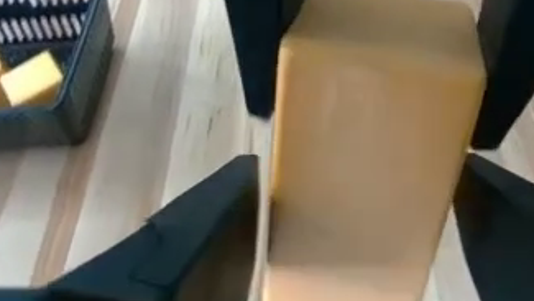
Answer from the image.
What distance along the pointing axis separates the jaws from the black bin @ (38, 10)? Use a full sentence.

Counting only the direction the gripper points, the black bin is ahead of the jaw tips by 23.8cm.

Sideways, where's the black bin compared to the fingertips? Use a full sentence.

Compared with the fingertips, the black bin sits off to the side by 18.7cm to the left.

